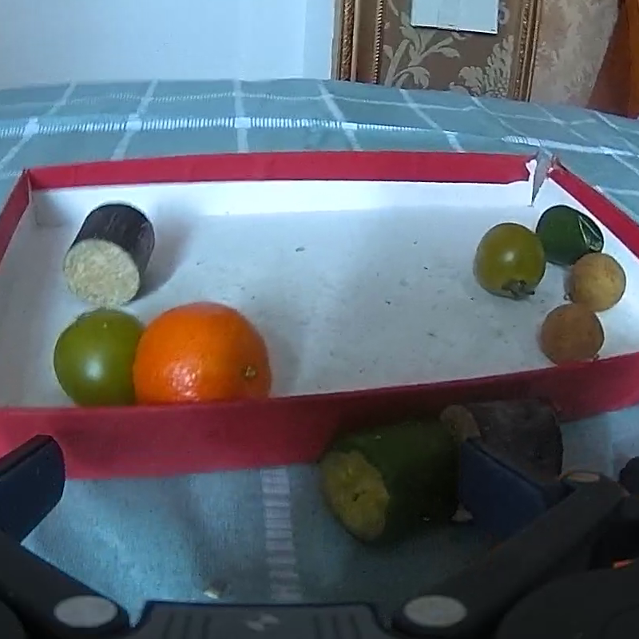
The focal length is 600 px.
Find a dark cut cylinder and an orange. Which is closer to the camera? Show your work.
Dark cut cylinder: at (106, 261), depth: about 23.6 cm
Orange: at (199, 351), depth: about 16.6 cm
Depths: 16.6 < 23.6
Closer to the camera: orange
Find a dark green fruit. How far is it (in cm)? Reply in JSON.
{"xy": [510, 264], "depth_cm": 25.5}
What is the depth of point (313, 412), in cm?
16.4
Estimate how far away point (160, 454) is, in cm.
16.7
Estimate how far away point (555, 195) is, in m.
0.339
